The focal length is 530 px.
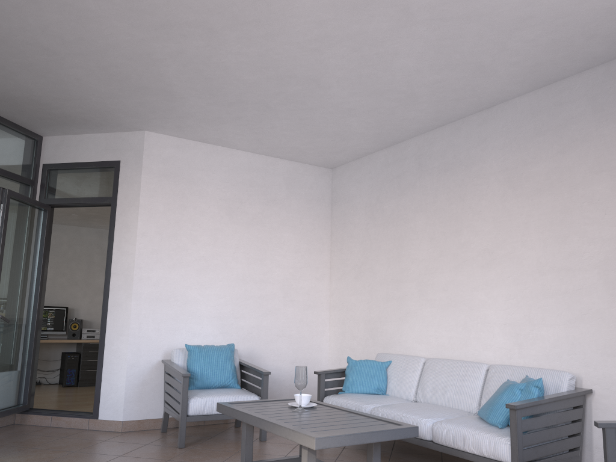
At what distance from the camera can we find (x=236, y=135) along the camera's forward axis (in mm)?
5434

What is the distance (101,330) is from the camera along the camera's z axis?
201 inches

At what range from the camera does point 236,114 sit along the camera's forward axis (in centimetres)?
489

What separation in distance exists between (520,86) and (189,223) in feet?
11.0

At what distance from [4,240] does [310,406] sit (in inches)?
122

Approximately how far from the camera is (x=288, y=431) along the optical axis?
114 inches

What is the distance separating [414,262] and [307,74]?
2.14 metres

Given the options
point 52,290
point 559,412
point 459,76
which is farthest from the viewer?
point 52,290

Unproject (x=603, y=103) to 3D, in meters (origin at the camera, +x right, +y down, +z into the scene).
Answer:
(2.08, -0.89, 3.75)

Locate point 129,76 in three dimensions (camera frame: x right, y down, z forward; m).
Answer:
(-1.39, -1.21, 4.17)

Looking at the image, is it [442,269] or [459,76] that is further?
[442,269]

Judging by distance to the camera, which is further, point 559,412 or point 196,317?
point 196,317

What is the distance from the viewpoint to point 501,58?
3.73 m

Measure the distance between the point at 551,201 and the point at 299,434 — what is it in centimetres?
257

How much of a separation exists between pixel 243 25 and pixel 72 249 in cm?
722

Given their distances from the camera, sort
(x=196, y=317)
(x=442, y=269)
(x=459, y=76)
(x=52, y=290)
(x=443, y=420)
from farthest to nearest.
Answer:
(x=52, y=290) → (x=196, y=317) → (x=442, y=269) → (x=459, y=76) → (x=443, y=420)

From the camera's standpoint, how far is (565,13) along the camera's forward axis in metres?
3.18

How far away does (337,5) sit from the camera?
316 cm

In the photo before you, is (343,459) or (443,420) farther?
(343,459)

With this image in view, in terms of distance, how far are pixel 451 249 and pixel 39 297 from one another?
13.1 ft

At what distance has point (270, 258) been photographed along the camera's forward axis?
19.5 ft

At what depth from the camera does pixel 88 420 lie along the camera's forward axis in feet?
16.4

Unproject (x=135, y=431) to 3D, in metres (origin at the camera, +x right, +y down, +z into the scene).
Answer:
(-1.60, 1.86, 4.95)
